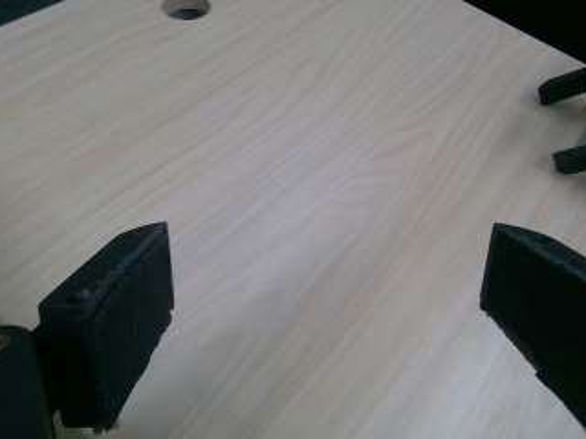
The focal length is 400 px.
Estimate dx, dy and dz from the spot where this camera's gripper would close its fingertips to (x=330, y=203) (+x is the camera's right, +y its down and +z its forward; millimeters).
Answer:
(18, -19, 185)

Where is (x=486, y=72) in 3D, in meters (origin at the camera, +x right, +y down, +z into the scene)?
(0.196, -0.149, 0.400)

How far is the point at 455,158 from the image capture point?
1.102 ft

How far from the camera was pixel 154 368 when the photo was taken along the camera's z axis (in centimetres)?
22.9

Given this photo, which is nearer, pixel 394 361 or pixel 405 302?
pixel 394 361

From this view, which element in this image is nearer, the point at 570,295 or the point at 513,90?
the point at 570,295

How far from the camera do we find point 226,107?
0.340m

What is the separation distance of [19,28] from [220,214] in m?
0.282

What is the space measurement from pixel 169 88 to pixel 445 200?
250mm

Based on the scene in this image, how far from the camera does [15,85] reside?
0.331 meters

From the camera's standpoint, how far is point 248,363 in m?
0.235

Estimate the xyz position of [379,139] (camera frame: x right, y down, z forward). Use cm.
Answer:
(7.4, -6.8, 33.7)

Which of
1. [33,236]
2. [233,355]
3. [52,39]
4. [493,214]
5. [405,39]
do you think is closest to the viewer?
[233,355]

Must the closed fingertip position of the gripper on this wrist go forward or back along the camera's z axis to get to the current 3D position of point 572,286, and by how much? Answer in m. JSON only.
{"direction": "back", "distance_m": 0.041}

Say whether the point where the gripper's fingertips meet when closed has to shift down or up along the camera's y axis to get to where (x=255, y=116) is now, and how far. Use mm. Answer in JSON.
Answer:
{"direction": "up", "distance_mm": 95}

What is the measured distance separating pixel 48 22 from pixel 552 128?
0.485m

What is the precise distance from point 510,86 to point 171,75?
327mm

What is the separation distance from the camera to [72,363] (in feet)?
0.210

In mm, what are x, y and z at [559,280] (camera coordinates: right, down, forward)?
(51, 12, 75)

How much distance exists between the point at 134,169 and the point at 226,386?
171 mm

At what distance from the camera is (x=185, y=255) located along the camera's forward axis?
0.266 meters

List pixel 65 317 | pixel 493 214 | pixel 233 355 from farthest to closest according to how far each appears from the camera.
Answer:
pixel 493 214
pixel 233 355
pixel 65 317

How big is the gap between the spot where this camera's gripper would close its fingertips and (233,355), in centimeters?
15.0

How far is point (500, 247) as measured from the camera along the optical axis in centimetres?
9.1

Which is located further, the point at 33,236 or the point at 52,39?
the point at 52,39

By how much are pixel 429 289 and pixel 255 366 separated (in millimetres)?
127

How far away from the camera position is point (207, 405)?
0.222 metres
